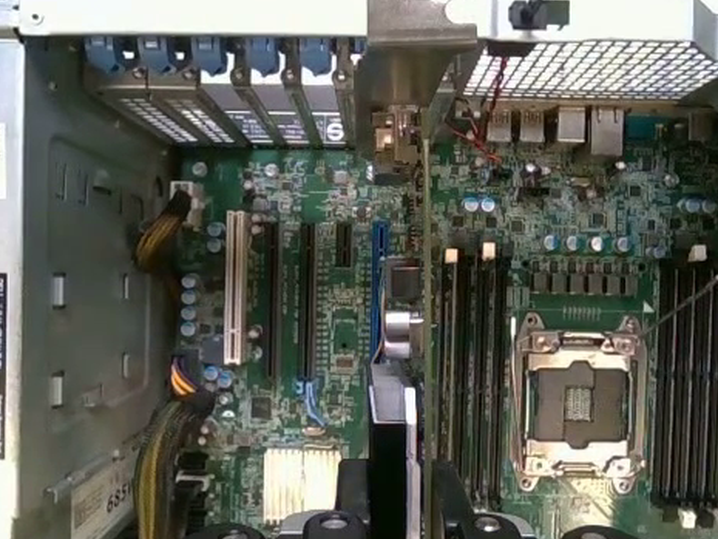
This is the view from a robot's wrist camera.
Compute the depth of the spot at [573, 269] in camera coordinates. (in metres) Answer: ~0.348 m
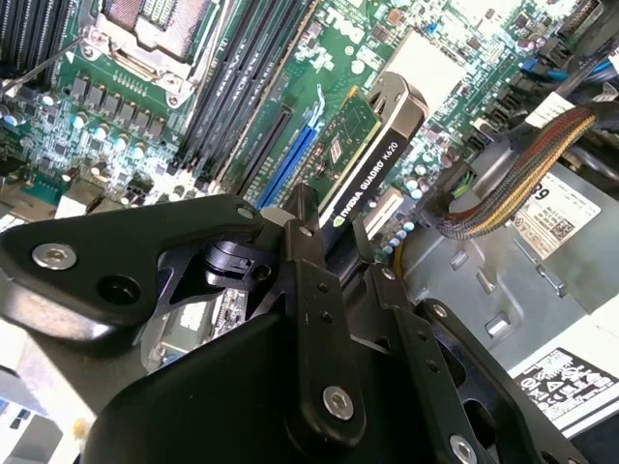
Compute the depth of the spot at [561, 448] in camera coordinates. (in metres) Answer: ~0.082 m
